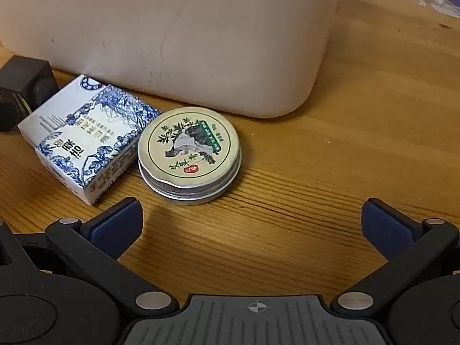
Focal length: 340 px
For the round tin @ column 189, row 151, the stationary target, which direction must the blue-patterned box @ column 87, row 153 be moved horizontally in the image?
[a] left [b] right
b
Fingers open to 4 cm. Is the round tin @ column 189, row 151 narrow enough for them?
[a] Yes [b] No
b
